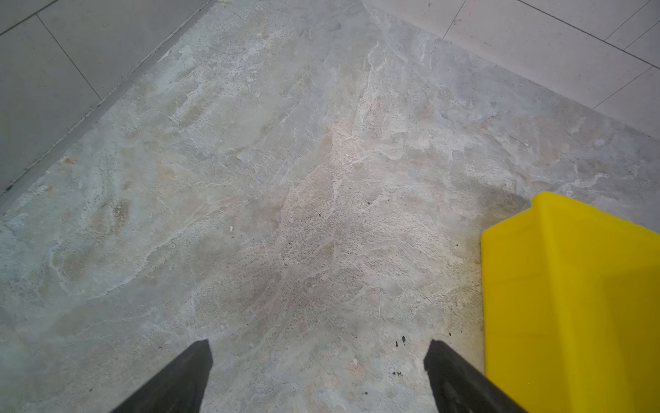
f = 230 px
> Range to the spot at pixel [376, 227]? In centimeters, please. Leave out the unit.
23.8
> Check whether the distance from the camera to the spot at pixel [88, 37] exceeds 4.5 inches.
Yes
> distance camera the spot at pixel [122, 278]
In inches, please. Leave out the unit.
7.1
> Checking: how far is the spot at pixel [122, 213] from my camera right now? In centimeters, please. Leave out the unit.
19.8
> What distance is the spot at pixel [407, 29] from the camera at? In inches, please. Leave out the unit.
15.5
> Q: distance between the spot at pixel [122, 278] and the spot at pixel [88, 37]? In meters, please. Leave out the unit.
0.241
